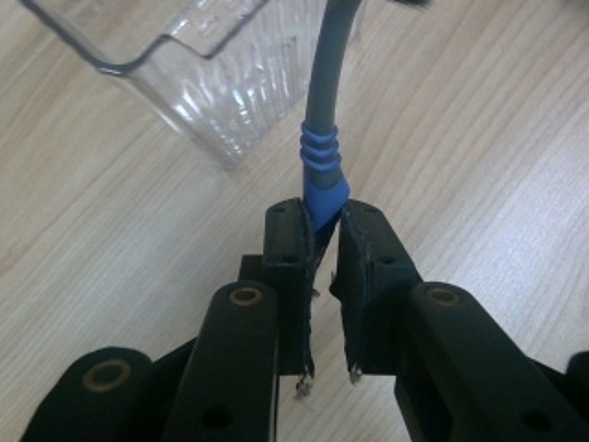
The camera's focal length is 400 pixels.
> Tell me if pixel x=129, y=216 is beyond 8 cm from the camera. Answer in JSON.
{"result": true}
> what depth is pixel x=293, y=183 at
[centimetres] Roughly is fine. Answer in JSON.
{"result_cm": 19}
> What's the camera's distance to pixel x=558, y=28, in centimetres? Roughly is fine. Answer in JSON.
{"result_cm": 19}
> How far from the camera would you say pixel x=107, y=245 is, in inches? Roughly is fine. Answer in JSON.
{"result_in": 8}
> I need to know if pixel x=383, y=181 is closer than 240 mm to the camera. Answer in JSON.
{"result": true}
